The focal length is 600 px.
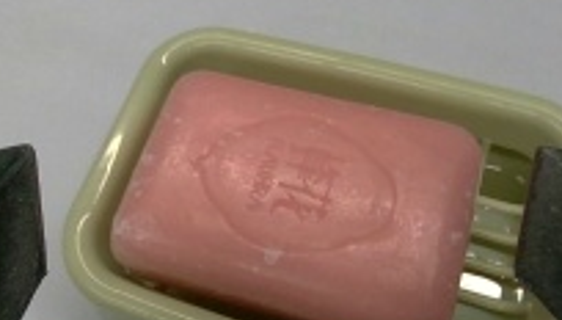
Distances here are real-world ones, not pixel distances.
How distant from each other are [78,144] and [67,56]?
0.122ft

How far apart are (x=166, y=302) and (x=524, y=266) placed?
2.99 inches

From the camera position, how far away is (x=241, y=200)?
13.4cm

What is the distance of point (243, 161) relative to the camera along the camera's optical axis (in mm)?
138

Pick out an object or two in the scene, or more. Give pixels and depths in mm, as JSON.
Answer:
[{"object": "pale green soap dish", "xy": [227, 59], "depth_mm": 169}]

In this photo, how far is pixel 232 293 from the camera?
0.131 meters

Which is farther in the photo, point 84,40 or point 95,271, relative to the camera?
point 84,40

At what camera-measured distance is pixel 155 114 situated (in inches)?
6.42

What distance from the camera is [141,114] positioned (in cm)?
16.0

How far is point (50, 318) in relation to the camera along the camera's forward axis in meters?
0.167

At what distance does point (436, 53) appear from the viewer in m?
0.203

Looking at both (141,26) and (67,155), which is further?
(141,26)

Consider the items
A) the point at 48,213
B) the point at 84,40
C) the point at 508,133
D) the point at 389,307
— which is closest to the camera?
the point at 389,307

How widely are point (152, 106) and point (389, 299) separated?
0.081m

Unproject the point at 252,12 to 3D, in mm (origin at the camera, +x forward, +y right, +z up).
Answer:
(214, -11, 53)

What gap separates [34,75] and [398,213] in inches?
5.54

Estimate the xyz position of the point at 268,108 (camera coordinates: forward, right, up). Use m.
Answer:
(0.144, -0.003, 0.012)

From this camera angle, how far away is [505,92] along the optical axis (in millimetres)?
157
